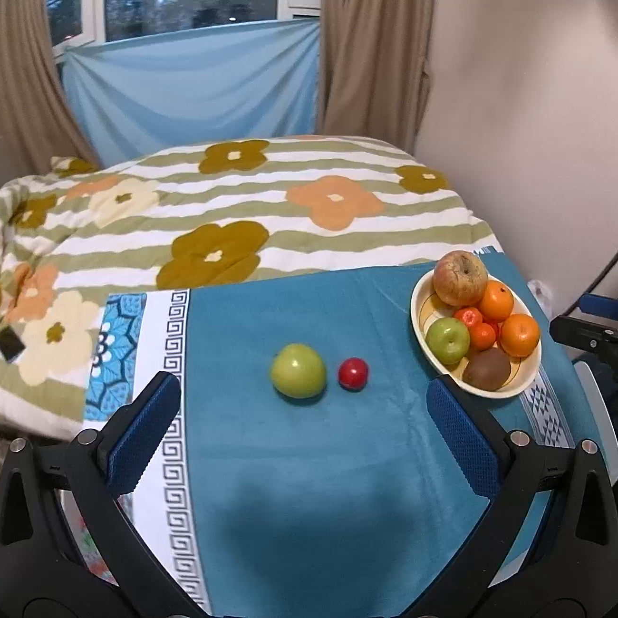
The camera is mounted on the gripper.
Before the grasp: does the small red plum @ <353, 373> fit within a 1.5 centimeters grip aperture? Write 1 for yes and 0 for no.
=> 0
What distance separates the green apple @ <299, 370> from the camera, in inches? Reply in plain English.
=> Seen from the camera, the green apple @ <299, 370> lies at a depth of 10.0 inches.
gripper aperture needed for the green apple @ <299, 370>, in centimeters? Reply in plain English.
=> The green apple @ <299, 370> is roughly 5.3 centimeters across.
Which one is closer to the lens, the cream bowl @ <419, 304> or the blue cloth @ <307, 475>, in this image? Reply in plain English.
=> Of the blue cloth @ <307, 475> and the cream bowl @ <419, 304>, the one nearer the lens is the blue cloth.
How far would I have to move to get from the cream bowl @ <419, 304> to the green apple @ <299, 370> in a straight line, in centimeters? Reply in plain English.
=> The segment joining the cream bowl @ <419, 304> and the green apple @ <299, 370> has a length of 18.0 centimeters.
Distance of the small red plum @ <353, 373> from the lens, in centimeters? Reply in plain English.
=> The depth of the small red plum @ <353, 373> is 28.0 centimeters.
